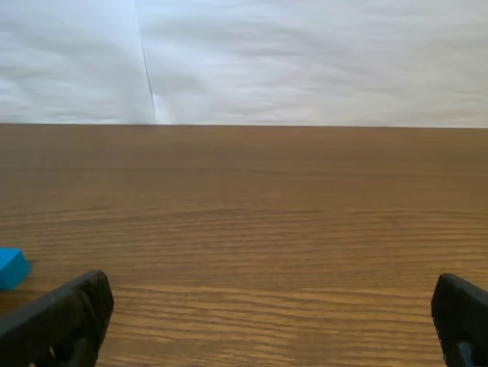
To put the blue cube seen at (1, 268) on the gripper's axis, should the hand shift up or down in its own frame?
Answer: down
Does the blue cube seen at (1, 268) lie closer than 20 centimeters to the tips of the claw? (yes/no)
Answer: no
